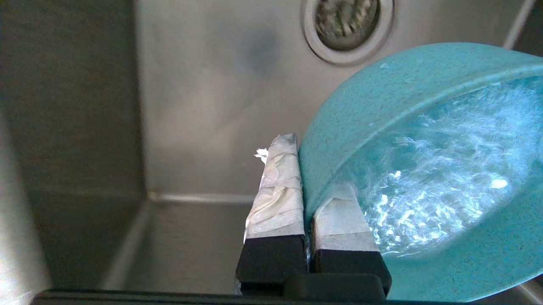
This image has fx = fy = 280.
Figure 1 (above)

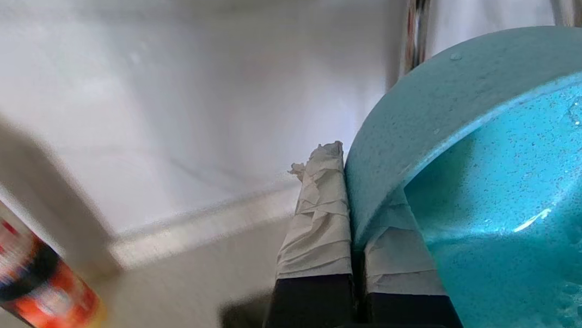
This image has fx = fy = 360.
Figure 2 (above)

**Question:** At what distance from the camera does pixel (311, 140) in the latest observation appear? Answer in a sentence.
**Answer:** The distance from the camera to pixel (311, 140) in the latest observation comes out to 0.429 meters.

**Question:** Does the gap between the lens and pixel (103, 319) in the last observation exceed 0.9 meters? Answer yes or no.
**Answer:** No.

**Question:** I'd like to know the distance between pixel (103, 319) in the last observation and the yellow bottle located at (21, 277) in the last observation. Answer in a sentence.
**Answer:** The real-world distance between pixel (103, 319) in the last observation and the yellow bottle located at (21, 277) in the last observation is approximately 0.112 meters.

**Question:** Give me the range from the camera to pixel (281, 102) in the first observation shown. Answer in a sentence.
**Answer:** The distance from the camera to pixel (281, 102) in the first observation shown comes out to 0.366 meters.

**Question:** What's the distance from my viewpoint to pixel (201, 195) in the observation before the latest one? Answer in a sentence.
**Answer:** Pixel (201, 195) in the observation before the latest one appears at a camera distance of 0.393 meters.

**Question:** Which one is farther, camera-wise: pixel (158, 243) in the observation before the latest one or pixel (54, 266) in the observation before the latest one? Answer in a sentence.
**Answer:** Of pixel (158, 243) in the observation before the latest one and pixel (54, 266) in the observation before the latest one, the one with the larger depth is pixel (158, 243) in the observation before the latest one.

